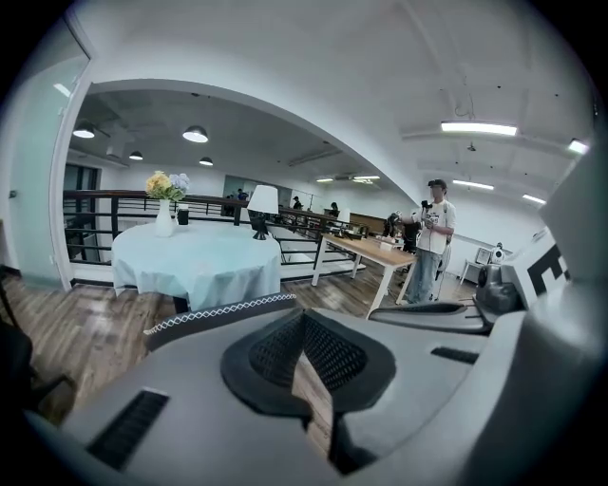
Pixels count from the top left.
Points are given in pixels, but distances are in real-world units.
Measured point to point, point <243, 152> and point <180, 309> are 19.2 ft apart.
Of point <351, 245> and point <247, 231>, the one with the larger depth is point <351, 245>.
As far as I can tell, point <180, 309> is 2.0 ft from the camera.
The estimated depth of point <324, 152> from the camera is 15.1 ft.
